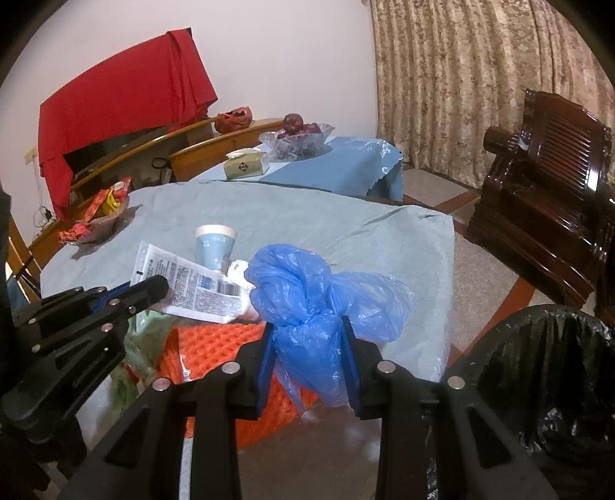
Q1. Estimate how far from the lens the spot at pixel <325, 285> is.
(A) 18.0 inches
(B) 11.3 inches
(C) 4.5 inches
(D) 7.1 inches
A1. (C)

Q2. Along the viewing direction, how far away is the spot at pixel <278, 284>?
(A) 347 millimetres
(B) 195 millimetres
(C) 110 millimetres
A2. (C)

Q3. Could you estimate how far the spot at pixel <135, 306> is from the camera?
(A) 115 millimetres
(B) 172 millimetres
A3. (A)

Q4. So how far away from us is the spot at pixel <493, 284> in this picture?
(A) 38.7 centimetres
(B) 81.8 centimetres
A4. (B)

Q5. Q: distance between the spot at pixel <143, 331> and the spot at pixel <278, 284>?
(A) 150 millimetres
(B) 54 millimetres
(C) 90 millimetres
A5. (A)

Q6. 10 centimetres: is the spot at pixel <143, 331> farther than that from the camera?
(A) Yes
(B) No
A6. (A)

